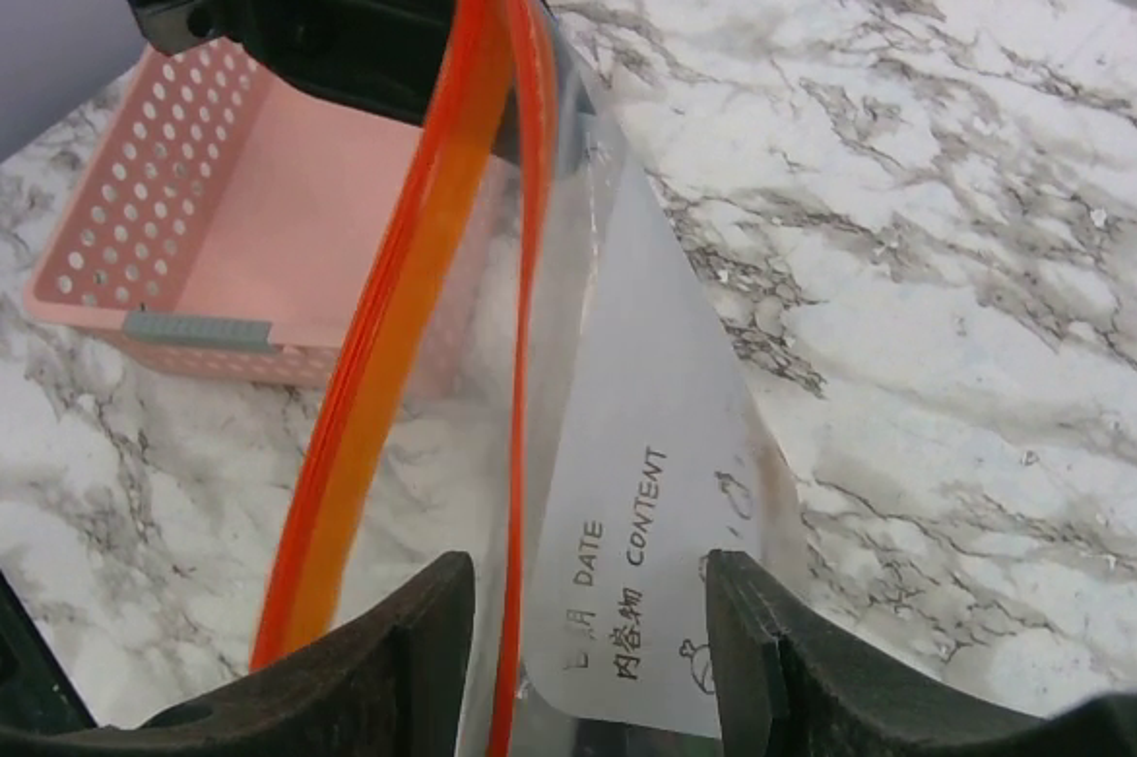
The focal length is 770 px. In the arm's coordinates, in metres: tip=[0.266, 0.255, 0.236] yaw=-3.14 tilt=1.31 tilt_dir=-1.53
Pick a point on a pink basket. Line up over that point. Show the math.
Pink basket: pixel (214, 247)
Going straight down, the gripper lands at: (667, 706)
Offset right in the image ≈ -0.278 m
Offset up in the image ≈ 0.284 m
Image right, in the arm's axes = (cos(yaw), sin(yaw)) = (cos(-3.14), sin(-3.14)) = (-1.000, -0.002)
Image up, in the arm's axes = (-sin(yaw), cos(yaw)) = (0.002, -1.000)
Move = offset right × image right + offset up × image up = -0.278 × (-1.000, -0.002) + 0.284 × (0.002, -1.000) = (0.279, -0.283) m
New position = tip + move = (0.266, 0.255) + (0.279, -0.283) = (0.545, -0.028) m
Length of the move = √(0.279² + (-0.283)²) = 0.397 m
Lined up to begin with (within 0.02 m)? 0.397 ≥ 0.02, so no
